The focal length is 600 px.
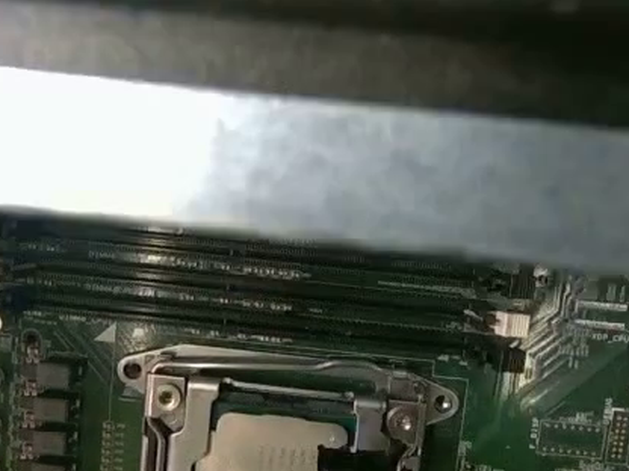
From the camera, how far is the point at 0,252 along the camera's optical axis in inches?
6.65

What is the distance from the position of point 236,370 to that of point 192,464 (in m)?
0.031

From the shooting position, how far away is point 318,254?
0.178 meters

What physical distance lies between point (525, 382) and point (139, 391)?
11.8cm

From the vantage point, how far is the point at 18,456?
0.185 m

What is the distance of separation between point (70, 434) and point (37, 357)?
0.026 m

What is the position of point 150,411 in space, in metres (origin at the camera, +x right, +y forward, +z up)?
(-0.049, 0.178, -0.053)

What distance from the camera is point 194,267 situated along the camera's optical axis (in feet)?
0.588

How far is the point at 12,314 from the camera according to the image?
0.180 metres

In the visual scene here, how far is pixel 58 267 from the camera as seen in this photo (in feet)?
0.589

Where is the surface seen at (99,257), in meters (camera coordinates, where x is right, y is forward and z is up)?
(-0.065, 0.180, -0.007)

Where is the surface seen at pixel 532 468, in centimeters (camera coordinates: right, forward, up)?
(6.8, 18.2, -7.2)

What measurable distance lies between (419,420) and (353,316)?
0.121 ft

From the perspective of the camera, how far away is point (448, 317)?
0.581ft

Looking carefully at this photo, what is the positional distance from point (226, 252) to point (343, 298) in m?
0.038

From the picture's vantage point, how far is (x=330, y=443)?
17.5cm

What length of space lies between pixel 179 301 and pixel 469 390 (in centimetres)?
9.2

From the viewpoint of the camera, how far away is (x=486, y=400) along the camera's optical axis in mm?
181
